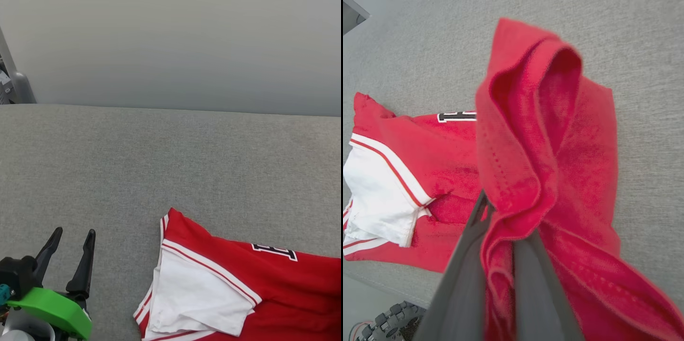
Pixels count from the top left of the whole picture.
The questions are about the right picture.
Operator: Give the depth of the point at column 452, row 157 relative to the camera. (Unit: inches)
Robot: 8.2 in.
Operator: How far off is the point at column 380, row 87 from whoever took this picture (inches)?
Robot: 12.7 in.
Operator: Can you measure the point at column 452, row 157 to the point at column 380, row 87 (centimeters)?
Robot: 21.2 cm.
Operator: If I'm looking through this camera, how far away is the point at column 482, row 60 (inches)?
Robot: 9.5 in.
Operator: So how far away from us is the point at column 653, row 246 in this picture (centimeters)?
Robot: 15.2 cm.
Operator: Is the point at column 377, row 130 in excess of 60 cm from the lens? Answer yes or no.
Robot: No.
